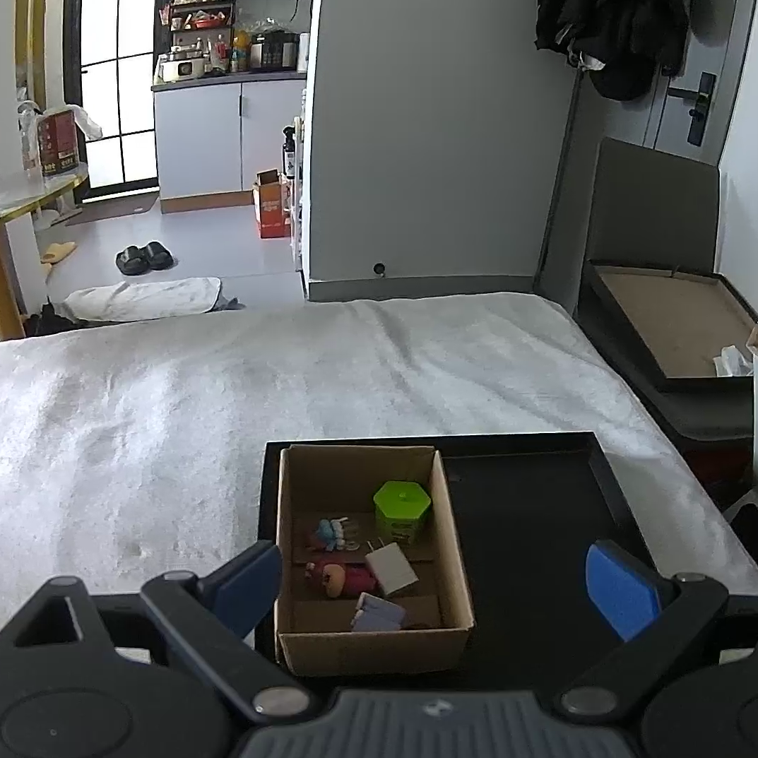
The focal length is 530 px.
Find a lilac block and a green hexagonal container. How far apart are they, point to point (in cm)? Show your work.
Lilac block: at (377, 614), depth ≈ 40.9 cm
Green hexagonal container: at (402, 510), depth ≈ 48.6 cm
Gap across the image ≈ 7.7 cm
Depth gap = 48.6 − 40.9 = 7.7 cm
Total distance = √(gap across the image² + depth gap²) = √(7.7² + 7.7²) = 10.9 cm
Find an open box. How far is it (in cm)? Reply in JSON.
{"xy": [669, 326], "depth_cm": 92.6}
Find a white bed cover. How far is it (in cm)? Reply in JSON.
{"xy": [196, 411], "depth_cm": 65.1}
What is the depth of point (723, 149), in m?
0.99
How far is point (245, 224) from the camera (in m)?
2.29
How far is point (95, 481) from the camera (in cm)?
52.7
